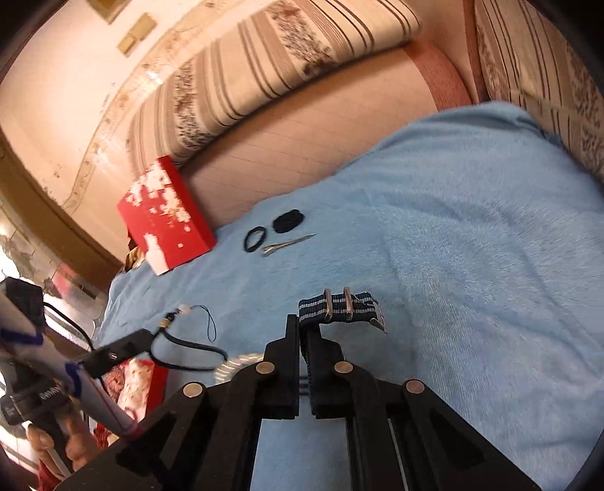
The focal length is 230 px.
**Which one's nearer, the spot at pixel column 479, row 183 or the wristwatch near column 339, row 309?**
the wristwatch near column 339, row 309

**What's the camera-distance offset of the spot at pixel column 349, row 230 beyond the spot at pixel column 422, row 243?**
0.071 m

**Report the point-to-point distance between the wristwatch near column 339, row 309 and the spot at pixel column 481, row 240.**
0.176 m

